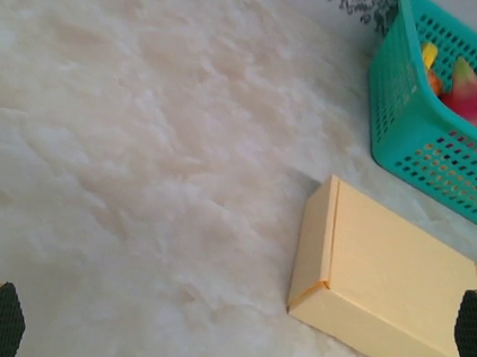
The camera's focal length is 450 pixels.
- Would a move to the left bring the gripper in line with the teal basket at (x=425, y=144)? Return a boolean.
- false
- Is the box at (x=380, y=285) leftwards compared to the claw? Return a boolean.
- false
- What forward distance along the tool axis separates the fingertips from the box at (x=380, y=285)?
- 15.8 centimetres
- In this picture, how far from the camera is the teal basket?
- 41.4 centimetres
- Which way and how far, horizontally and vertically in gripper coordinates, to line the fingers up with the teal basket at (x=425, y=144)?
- 17.4 centimetres right, 10.7 centimetres down
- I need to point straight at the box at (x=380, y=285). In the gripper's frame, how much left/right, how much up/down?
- 9.5 centimetres right, 14.1 centimetres down
